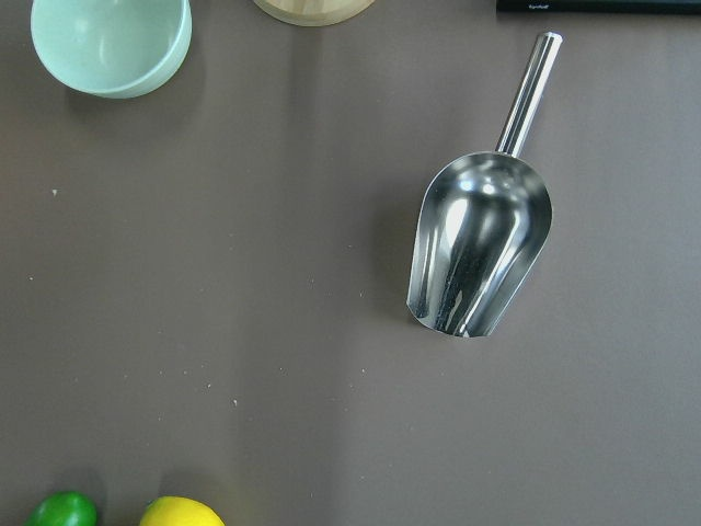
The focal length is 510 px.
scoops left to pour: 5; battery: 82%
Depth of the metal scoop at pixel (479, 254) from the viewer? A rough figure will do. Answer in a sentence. Measured from the camera, the metal scoop at pixel (479, 254) is 40cm away.
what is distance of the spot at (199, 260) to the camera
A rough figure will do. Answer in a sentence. The distance from the camera to the spot at (199, 260) is 45cm.
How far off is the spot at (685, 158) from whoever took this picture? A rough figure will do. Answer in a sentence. By my estimate, the spot at (685, 158) is 42cm from the camera.
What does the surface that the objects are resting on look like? It is a flat, plain grey-brown surface with a few small specks on it.
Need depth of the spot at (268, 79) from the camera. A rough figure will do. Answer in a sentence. The z-distance from the camera to the spot at (268, 79) is 46cm.
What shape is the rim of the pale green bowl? The rim of the pale green bowl is round.
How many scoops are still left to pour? 5 scoops
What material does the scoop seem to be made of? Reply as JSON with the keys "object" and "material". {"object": "scoop", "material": "metal"}
